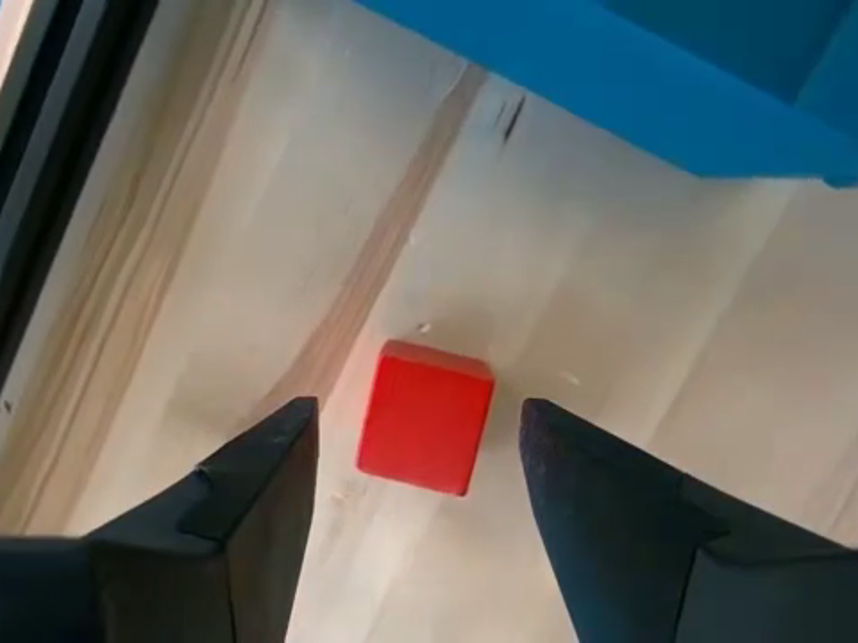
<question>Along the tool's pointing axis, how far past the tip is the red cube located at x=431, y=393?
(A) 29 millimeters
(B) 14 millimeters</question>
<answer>A</answer>
